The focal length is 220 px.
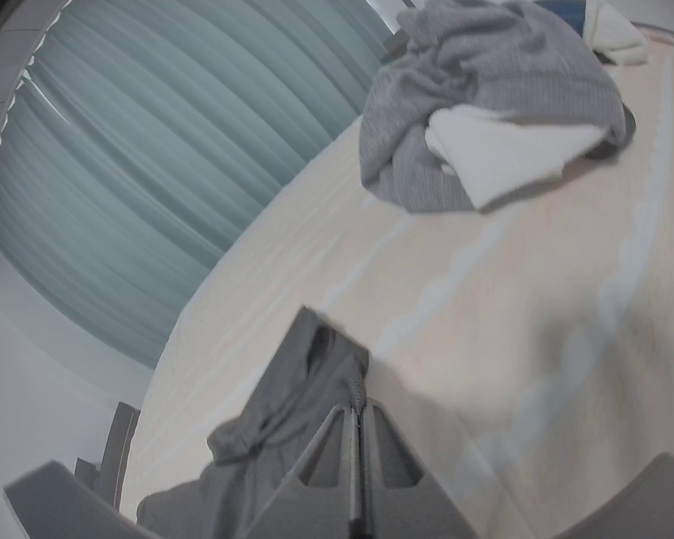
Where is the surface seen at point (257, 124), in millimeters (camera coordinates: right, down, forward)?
(-440, -797, 1070)

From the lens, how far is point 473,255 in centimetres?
11.3

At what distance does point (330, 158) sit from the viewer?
630 mm

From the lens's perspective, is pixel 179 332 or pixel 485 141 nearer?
pixel 485 141

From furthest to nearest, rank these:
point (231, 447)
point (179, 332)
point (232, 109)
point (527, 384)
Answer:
point (232, 109)
point (179, 332)
point (231, 447)
point (527, 384)

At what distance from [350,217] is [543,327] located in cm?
22.0

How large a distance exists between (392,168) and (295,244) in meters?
0.192

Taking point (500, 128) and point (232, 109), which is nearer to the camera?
point (500, 128)

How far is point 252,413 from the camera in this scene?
0.150 meters

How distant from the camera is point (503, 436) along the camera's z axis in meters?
0.054

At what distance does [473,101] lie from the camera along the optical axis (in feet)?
0.354

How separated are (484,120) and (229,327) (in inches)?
15.37

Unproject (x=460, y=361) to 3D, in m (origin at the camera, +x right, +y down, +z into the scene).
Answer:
(0.055, 0.041, 0.085)

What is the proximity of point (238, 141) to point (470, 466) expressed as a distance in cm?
143.9

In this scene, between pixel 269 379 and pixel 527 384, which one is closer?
pixel 527 384

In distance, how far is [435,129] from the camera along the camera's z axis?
142mm

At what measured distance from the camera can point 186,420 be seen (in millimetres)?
249

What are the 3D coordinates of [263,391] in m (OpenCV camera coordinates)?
(-0.061, 0.097, 0.158)

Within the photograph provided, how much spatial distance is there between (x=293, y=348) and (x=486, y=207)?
171 millimetres

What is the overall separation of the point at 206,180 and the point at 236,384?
4.351 feet

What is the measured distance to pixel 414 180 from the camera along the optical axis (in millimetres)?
157

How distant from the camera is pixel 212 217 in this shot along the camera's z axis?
1.272 meters

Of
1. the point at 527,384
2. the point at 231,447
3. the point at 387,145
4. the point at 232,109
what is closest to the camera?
the point at 527,384
